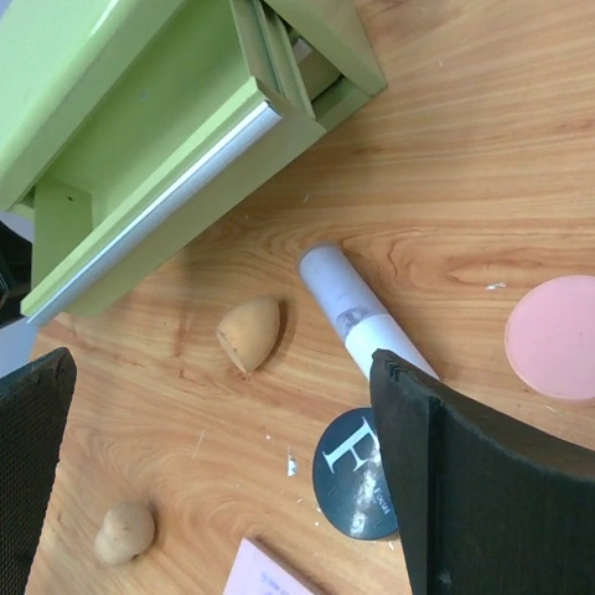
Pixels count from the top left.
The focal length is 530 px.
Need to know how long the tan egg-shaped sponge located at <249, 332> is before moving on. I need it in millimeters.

53 mm.

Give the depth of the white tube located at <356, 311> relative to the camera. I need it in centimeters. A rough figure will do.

29 cm.

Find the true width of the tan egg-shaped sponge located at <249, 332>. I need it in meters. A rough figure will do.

0.04 m.

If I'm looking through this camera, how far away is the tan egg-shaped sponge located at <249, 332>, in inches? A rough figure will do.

14 in.

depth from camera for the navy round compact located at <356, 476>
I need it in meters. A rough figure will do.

0.26 m.

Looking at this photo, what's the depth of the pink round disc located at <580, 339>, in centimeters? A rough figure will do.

22 cm.

